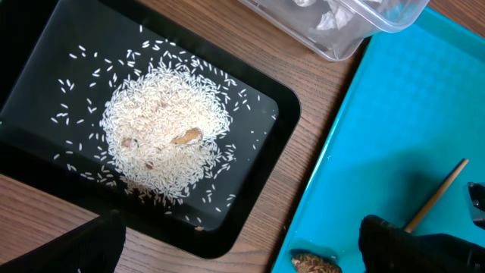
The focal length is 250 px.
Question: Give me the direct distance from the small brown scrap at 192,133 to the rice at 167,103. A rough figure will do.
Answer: 4 cm

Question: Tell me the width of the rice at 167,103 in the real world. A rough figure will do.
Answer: 12 cm

